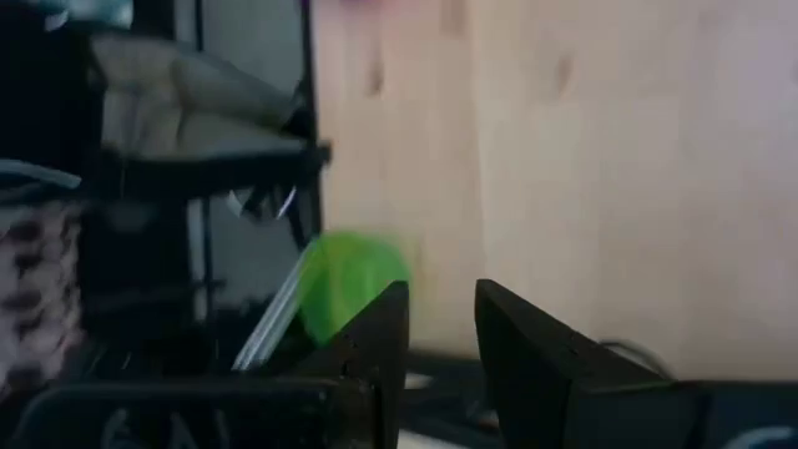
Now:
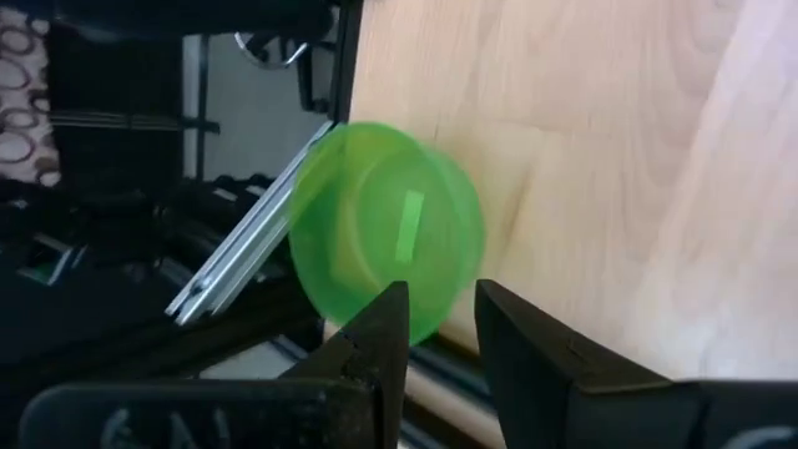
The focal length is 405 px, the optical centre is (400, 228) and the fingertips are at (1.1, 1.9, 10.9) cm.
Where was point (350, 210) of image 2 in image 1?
[336, 292]
